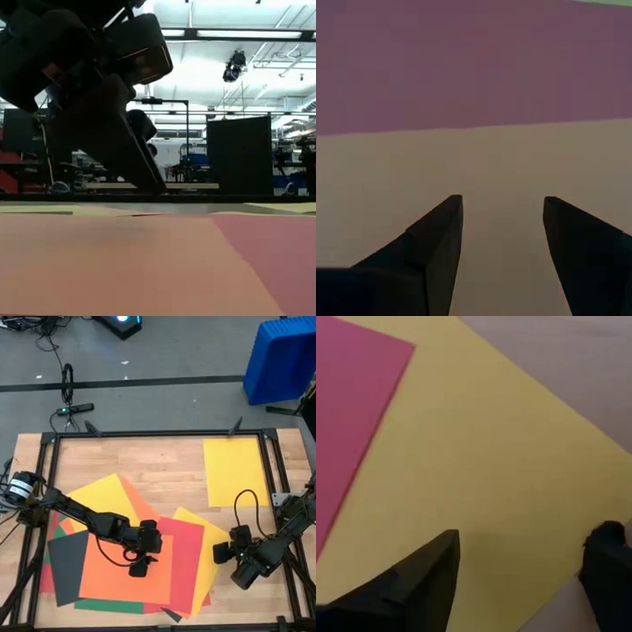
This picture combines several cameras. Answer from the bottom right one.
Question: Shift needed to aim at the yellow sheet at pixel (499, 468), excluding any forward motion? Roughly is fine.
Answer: 7 mm left, 23 mm up

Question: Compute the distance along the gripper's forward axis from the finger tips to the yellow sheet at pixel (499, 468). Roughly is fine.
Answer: 12 mm

